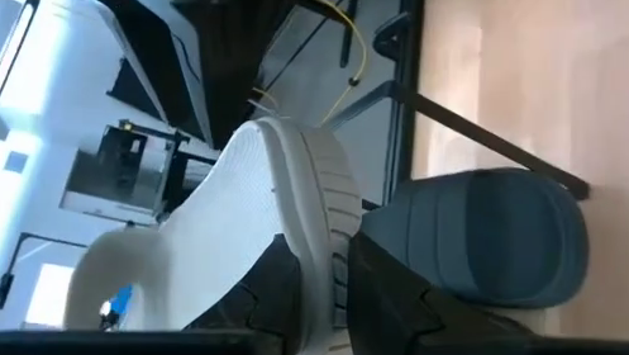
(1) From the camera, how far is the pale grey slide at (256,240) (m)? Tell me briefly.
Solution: 0.15 meters, roughly.
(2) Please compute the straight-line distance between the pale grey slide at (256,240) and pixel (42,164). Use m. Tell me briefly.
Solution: About 4.54 meters apart.
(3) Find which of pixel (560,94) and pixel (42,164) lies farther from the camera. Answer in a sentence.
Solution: Pixel (42,164) is the more distant one.
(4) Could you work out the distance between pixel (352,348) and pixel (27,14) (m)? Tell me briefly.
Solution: ~4.92 meters
